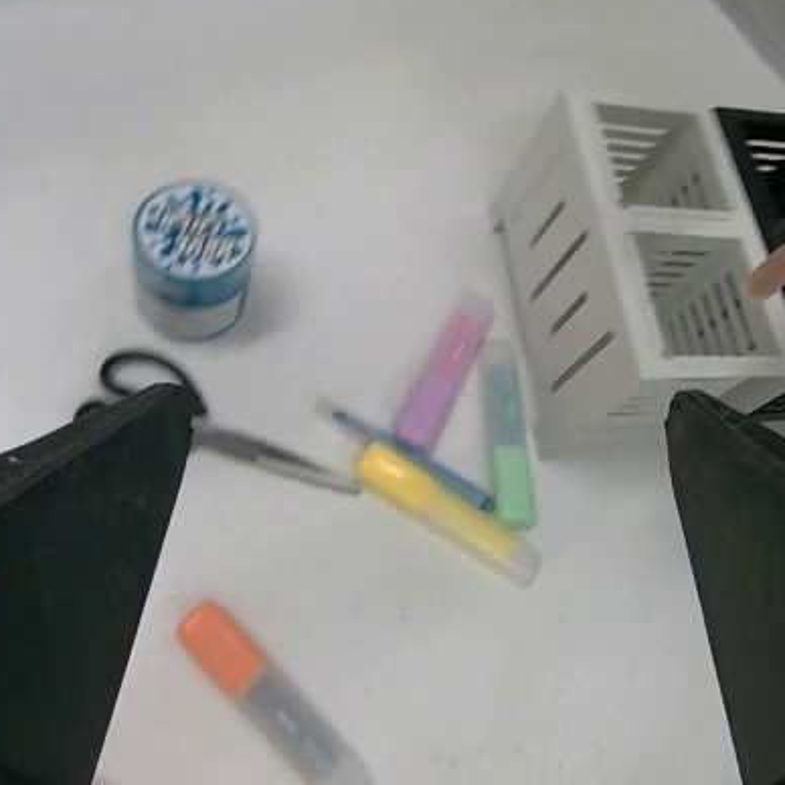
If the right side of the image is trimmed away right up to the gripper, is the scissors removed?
no
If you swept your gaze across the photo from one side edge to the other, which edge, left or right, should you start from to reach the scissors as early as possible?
left
